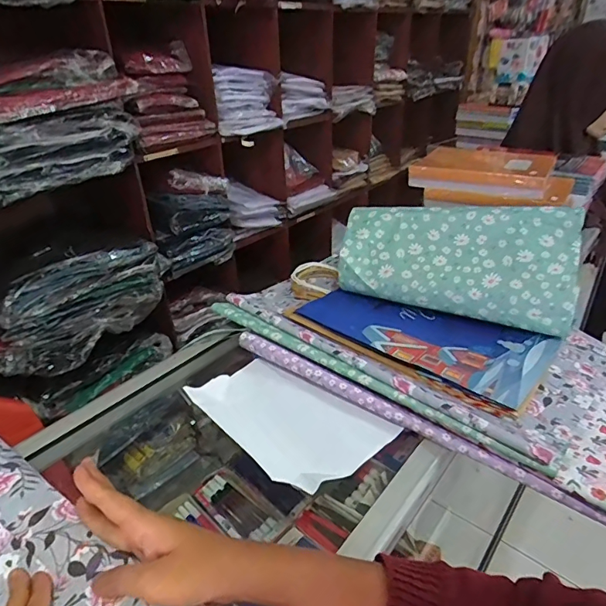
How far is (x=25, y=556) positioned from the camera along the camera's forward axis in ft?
1.09

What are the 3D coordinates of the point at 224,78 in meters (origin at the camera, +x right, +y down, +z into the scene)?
(-0.202, -0.578, 1.149)

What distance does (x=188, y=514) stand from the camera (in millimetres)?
663

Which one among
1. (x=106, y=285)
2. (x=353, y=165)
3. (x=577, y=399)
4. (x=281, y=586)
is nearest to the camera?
(x=281, y=586)

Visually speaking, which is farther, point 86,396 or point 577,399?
point 86,396

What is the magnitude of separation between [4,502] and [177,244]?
858 mm

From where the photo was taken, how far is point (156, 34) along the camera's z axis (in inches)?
38.28

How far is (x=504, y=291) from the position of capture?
23.35 inches

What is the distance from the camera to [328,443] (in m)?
0.48

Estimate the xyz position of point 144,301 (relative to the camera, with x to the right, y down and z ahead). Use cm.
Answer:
(-38.7, -0.5, 108.8)

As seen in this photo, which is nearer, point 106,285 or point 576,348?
point 576,348

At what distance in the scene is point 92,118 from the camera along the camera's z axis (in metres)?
0.86

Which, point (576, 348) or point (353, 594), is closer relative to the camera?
point (353, 594)

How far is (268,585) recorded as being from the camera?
291 mm

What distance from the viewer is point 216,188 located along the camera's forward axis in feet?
3.90

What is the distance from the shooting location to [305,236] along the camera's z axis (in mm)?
1576

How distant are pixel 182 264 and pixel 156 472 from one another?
0.68m

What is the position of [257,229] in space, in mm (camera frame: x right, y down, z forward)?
(-142, -231, 1399)

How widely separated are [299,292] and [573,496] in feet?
1.53

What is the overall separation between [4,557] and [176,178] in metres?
0.91

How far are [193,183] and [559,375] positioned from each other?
92.0cm

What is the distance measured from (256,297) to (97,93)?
0.50 m

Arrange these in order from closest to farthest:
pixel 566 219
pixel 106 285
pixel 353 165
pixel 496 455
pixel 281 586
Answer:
pixel 281 586 < pixel 496 455 < pixel 566 219 < pixel 106 285 < pixel 353 165
